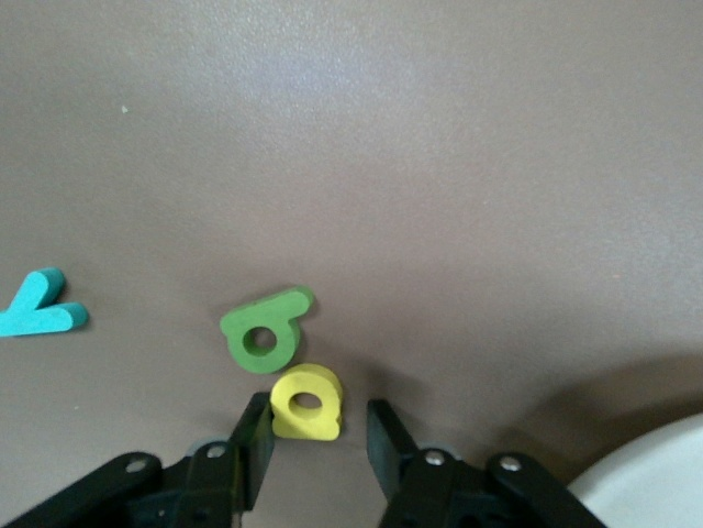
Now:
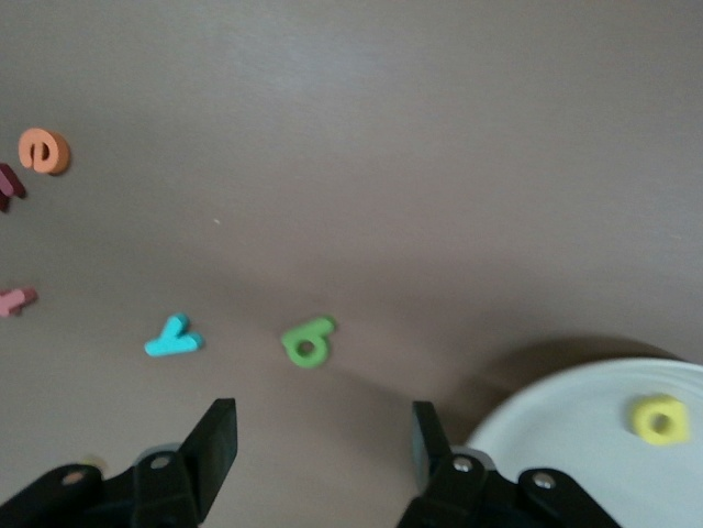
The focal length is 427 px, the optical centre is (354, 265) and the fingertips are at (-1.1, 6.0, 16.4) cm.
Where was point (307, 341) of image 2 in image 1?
[265, 329]
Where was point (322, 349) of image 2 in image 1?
[287, 342]
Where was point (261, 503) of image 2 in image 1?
out of view
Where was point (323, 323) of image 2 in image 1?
[294, 299]
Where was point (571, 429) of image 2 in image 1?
out of view
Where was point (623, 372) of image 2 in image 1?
out of view
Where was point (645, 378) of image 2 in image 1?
out of view
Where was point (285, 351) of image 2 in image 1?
[225, 343]
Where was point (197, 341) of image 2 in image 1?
[75, 317]
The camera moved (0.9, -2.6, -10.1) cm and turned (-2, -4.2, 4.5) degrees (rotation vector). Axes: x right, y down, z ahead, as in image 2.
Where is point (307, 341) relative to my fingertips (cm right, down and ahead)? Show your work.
In image 1: (265, 329)
Lens distortion: small
Without the rotation = (265, 329) rotated by (2, 4.2, -4.5) degrees = (302, 319)
Parallax in y = 319 - 341 = -22 px
Pixels from centre = 319 - 265 = 54 px
Depth = (focal length * move down - pixels from centre * move ahead) / parallax = (427 * (-2.6) - 54 * (-10.1)) / (-22) = (-1110.2 - (-545.4)) / (-22) = -564.8 / (-22) = 25.7 cm
Right of the camera = (x - centre x) * depth / focal length = (307 - 354) * 25.7 / 427 = -2.8 cm
Down from the camera = (y - centre y) * depth / focal length = (341 - 265) * 25.7 / 427 = 4.6 cm
From the fingertips = (right, down, depth) - fingertips = (-2.8, 4.6, 25.7) - (-1.1, 6.0, 16.4) = (-1.7, -1.4, 9.3) cm
Would the fingertips close on that exact spot? no
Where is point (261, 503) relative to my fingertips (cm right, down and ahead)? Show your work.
In image 1: out of view, so can't triangulate
Depth ≈ 28.4 cm
Right of the camera ≈ -6.2 cm
Down from the camera ≈ 16.0 cm
From the fingertips = (right, down, depth) - fingertips = (-6.2, 16.0, 28.4) - (-1.1, 6.0, 16.4) = (-5.1, 10.0, 12.0) cm
Would the fingertips close on that exact spot? no
